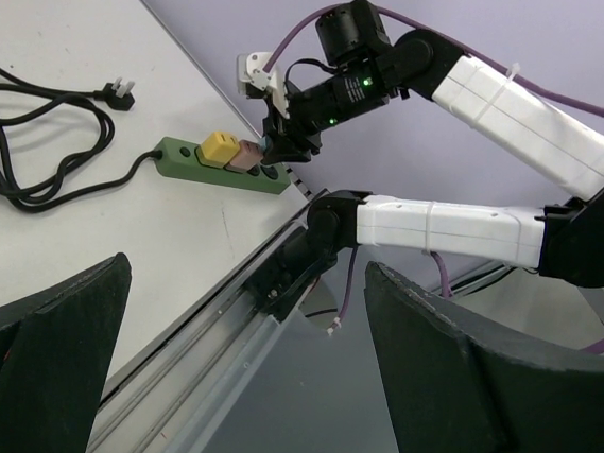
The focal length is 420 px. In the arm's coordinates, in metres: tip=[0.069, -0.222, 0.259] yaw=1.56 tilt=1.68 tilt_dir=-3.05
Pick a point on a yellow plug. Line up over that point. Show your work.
Yellow plug: at (220, 146)
Where the gripper would land: (10, 451)
Offset right in the picture ≈ 0.075 m
Offset up in the picture ≈ 0.366 m
Picture right, in the arm's axes = (cos(yaw), sin(yaw)) = (cos(1.56), sin(1.56)) = (0.011, 1.000)
Picture up, in the arm's axes = (-sin(yaw), cos(yaw)) = (-1.000, 0.011)
Move = offset right * picture right + offset up * picture up = 0.075 * (0.011, 1.000) + 0.366 * (-1.000, 0.011) = (-0.365, 0.079) m
Goal = tip + move = (0.069, -0.222) + (-0.365, 0.079) = (-0.296, -0.143) m
Length of the move = sqrt((-0.365)^2 + 0.079^2) = 0.373 m
Lined up before moving (within 0.02 m)? 0.373 >= 0.02, so no
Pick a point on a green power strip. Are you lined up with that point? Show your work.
Green power strip: at (180, 163)
Where the gripper would land: (10, 451)
Offset right in the picture ≈ 0.046 m
Offset up in the picture ≈ 0.347 m
Picture right, in the arm's axes = (cos(yaw), sin(yaw)) = (cos(1.56), sin(1.56)) = (0.011, 1.000)
Picture up, in the arm's axes = (-sin(yaw), cos(yaw)) = (-1.000, 0.011)
Move = offset right * picture right + offset up * picture up = 0.046 * (0.011, 1.000) + 0.347 * (-1.000, 0.011) = (-0.346, 0.050) m
Goal = tip + move = (0.069, -0.222) + (-0.346, 0.050) = (-0.277, -0.172) m
Length of the move = sqrt((-0.346)^2 + 0.050^2) = 0.350 m
Lined up (within 0.02 m)? 0.350 >= 0.02, so no
